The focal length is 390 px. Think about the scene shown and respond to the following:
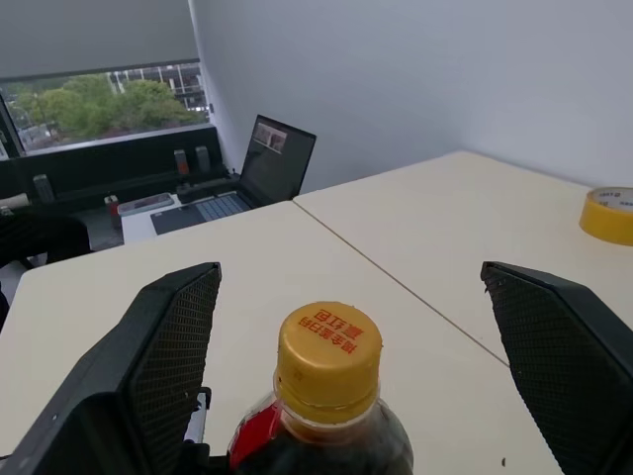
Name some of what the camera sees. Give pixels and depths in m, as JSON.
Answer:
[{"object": "yellow cap", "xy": [328, 346], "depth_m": 0.089}]

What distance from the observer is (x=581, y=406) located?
6.6 cm

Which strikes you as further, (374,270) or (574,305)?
(374,270)

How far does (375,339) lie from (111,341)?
0.056 m

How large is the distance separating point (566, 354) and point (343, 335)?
0.146 feet

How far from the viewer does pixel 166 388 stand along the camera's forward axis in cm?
6.8

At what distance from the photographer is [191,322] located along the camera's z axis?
8.1 centimetres

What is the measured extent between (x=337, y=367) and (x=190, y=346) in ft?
0.104

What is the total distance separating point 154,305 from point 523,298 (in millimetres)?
76

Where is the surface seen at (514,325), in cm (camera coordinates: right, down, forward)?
(4.6, 2.0, 8.9)

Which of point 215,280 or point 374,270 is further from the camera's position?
point 374,270

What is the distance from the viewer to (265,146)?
41.73 inches

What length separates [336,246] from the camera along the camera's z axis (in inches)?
21.11

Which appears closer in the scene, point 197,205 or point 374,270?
point 374,270

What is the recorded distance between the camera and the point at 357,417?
9.1cm

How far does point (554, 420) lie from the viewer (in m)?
0.074

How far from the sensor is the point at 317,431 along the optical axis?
0.092m

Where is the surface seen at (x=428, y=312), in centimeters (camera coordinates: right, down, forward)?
(11.8, 7.7, 39.3)
